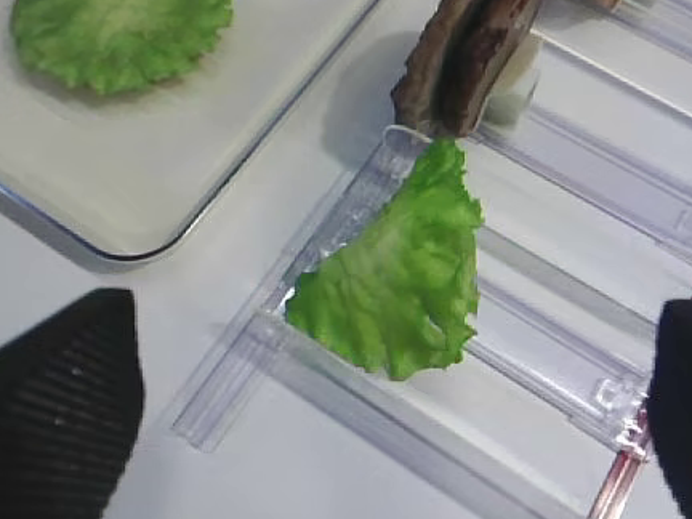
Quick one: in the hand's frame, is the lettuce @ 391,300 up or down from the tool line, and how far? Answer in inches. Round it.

Down by 4 in.

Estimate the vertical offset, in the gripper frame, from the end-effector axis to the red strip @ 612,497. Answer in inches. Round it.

Down by 7 in.

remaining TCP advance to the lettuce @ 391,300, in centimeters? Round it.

18 cm.

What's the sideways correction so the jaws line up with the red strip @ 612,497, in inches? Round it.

Right by 4 in.

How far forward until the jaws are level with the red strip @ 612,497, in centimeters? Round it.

16 cm.

